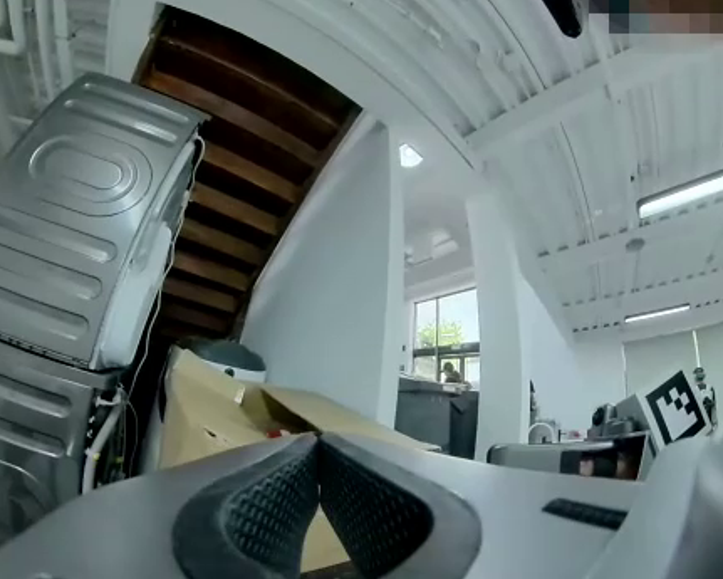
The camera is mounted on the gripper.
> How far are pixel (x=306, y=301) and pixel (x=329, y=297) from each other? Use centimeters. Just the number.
23.7
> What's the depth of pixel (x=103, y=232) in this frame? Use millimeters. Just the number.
403
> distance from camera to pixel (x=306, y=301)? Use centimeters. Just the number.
143.5
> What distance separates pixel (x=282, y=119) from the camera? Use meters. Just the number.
1.349
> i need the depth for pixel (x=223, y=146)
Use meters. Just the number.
1.337
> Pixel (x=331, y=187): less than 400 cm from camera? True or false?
true
